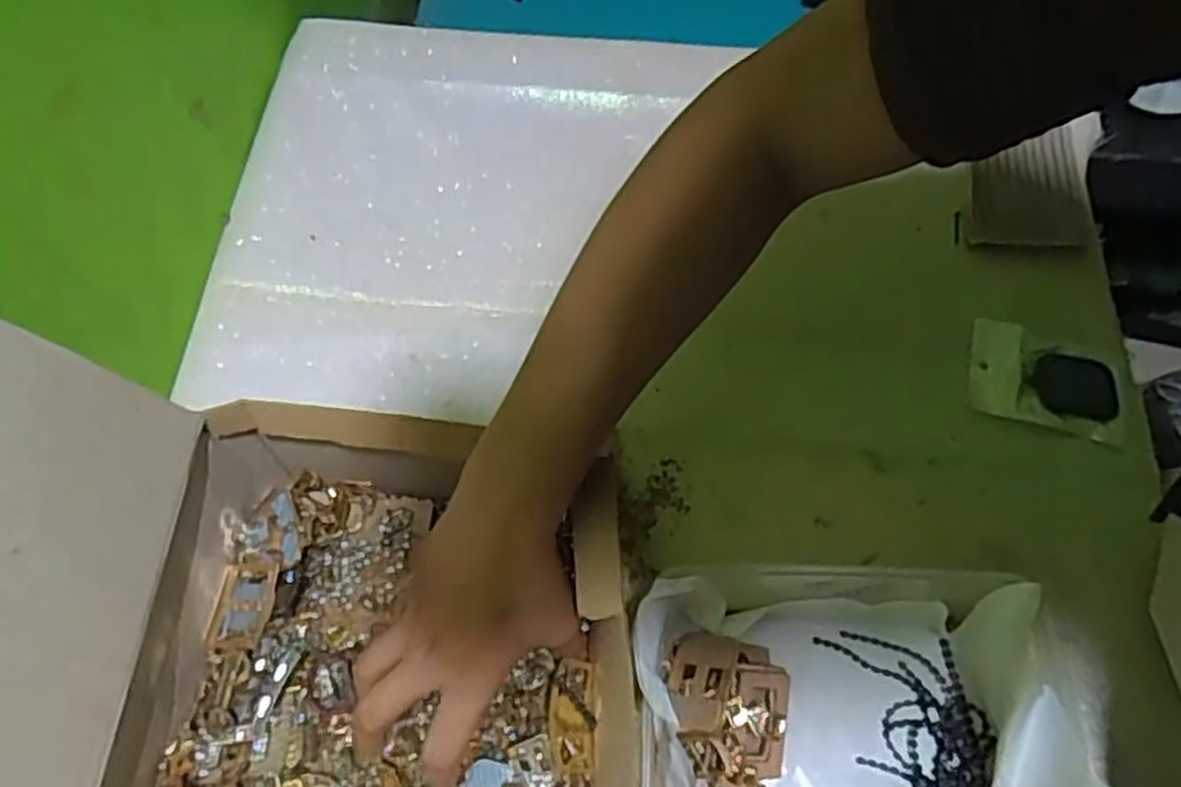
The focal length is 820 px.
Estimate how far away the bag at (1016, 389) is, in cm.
52.5
